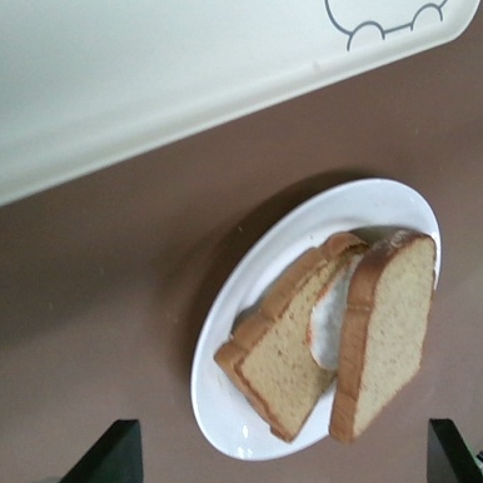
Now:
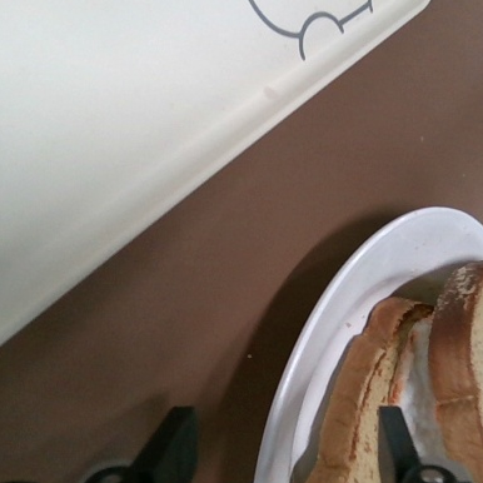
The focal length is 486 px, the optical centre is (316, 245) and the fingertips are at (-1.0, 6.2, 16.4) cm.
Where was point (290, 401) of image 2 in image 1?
[252, 267]
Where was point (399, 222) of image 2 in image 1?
[367, 182]
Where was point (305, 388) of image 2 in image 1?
[266, 265]
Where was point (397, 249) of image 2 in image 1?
[360, 200]
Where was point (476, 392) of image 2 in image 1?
[371, 306]
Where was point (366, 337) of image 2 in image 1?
[319, 250]
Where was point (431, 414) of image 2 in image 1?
[341, 316]
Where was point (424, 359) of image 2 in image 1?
[350, 277]
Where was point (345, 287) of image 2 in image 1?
[315, 210]
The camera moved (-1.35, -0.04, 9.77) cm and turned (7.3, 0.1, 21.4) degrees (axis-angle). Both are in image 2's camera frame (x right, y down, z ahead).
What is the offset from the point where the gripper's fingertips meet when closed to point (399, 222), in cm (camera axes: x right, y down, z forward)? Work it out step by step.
Same point in image 1: (367, 182)
Lens distortion: small
With the camera's turn undone = (367, 182) rotated by (-7.3, -0.1, -21.4) degrees = (351, 229)
Disparity in x = 351 - 399 = -48 px
Pixels from centre = 351 - 316 = 35 px
Depth = (focal length * move right - pixels from centre * move ahead) / disparity = (486 * (-1.35) - 35 * 9.77) / (-48) = (-656.1 - 341.95) / (-48) = -998.05 / (-48) = 20.8 cm
Right of the camera = (x - centre x) * depth / focal length = (399 - 316) * 20.8 / 486 = 3.6 cm
Down from the camera = (y - centre y) * depth / focal length = (222 - 245) * 20.8 / 486 = -1.0 cm
Offset = (right, down, depth) - fingertips = (3.6, -1.0, 20.8) - (-1.0, 6.2, 16.4) = (4.6, -7.2, 4.4) cm
Between the fingers? no
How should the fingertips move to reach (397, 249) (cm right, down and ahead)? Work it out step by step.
Same point in image 1: (360, 200)
Lens distortion: small
With the camera's turn undone = (360, 200) rotated by (-7.3, -0.1, -21.4) degrees = (351, 248)
Disparity in x = 351 - 397 = -46 px
Pixels from centre = 351 - 316 = 35 px
Depth = (focal length * move right - pixels from centre * move ahead) / disparity = (486 * (-1.35) - 35 * 9.77) / (-46) = (-656.1 - 341.95) / (-46) = -998.05 / (-46) = 21.7 cm
Right of the camera = (x - centre x) * depth / focal length = (397 - 316) * 21.7 / 486 = 3.6 cm
Down from the camera = (y - centre y) * depth / focal length = (249 - 245) * 21.7 / 486 = 0.2 cm
Offset = (right, down, depth) - fingertips = (3.6, 0.2, 21.7) - (-1.0, 6.2, 16.4) = (4.6, -6.0, 5.3) cm
Between the fingers? no
